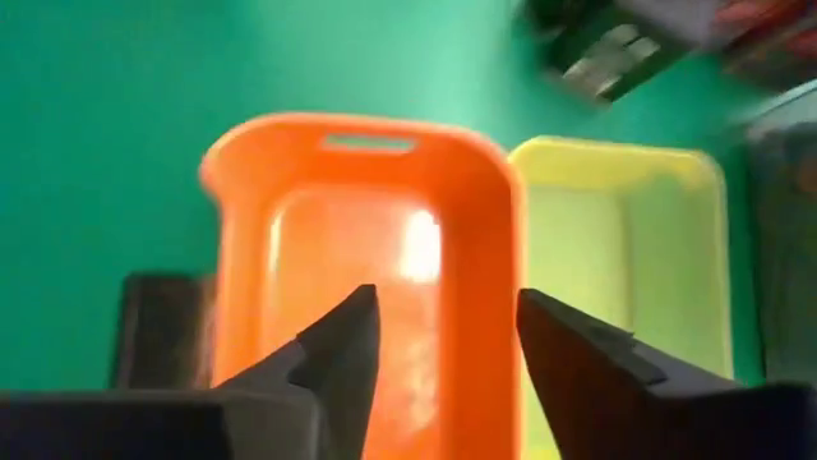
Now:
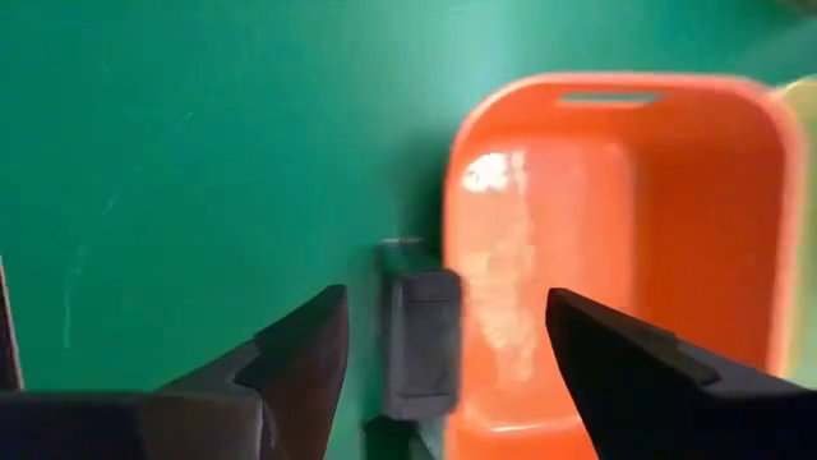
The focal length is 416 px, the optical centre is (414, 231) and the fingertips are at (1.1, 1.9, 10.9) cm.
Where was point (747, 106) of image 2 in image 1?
[476, 152]
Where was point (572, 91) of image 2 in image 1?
[327, 134]
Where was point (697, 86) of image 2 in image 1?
[434, 133]
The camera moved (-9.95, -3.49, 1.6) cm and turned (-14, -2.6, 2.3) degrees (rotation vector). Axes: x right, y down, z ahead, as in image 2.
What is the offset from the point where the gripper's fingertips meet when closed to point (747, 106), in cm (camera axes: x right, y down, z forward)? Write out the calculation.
Match in image 1: (476, 152)
Lens distortion: small
Corrected for the turn = (476, 152) rotated by (14, 2.6, -2.3) degrees = (496, 35)
Disparity in x = 496 - 747 = -251 px
Pixels from centre = 496 - 414 = 82 px
Depth = (focal length · move right - pixels from centre · move ahead) / disparity = (416 · (-9.95) - 82 · 1.6) / (-251) = (-4139.2 - 131.2) / (-251) = -4270.4 / (-251) = 17.0 cm
Right of the camera ≈ 13.8 cm
Down from the camera ≈ -5.2 cm
From the fingertips = (right, down, depth) - fingertips = (13.8, -5.2, 17.0) - (1.1, 1.9, 10.9) = (12.7, -7.1, 6.1) cm
Between the fingers? no
